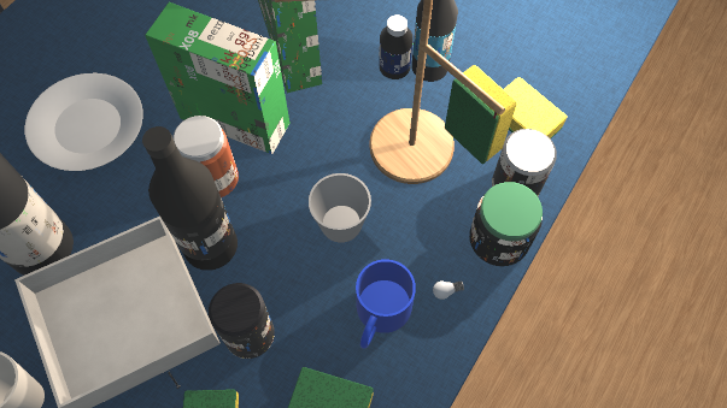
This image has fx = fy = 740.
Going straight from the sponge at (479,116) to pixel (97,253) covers 0.54 m.
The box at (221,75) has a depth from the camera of 0.97 m.
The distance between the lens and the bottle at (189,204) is 0.87 m.
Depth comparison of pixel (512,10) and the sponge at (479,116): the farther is pixel (512,10).
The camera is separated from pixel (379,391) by 0.97 m.
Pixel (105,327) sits 1.01 m from the camera.
